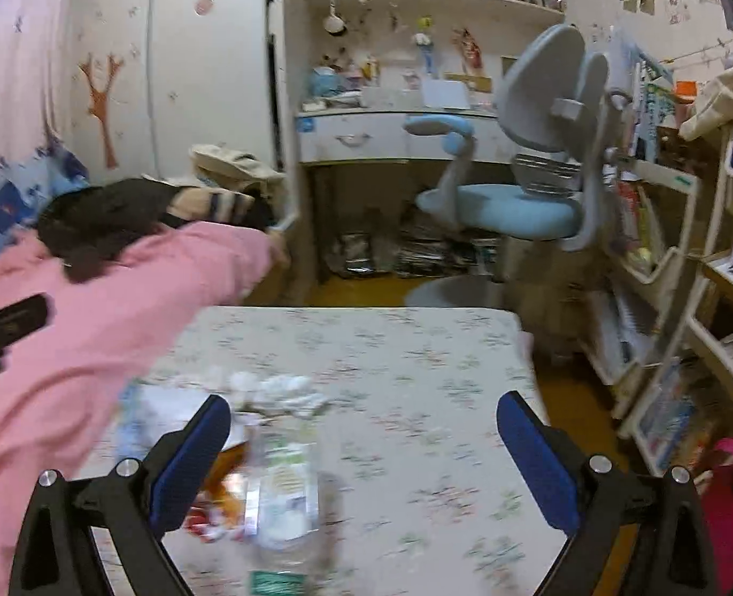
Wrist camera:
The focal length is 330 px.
Question: Is it the case that the blue desk chair at (513, 204) lies farther from the camera than the blurred plastic bottle at (283, 509)? Answer in JSON.
Answer: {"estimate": true}

Question: I want to know how far the pink bed cover at (96, 333) is from the camera. Measure in millimeters. Answer in JSON.
Answer: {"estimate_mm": 372}

Question: I need to know which of the floral table at (417, 365) and the surface at (348, 235) is farther from the camera. Answer in JSON.
Answer: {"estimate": "surface at (348, 235)"}

Question: What's the distance from my viewpoint to the surface at (308, 160) (millimeters)? Answer in JSON.
Answer: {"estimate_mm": 1165}

Question: Check whether the distance from the camera to the surface at (479, 79) exceeds 600 mm. Answer in JSON.
Answer: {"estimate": true}

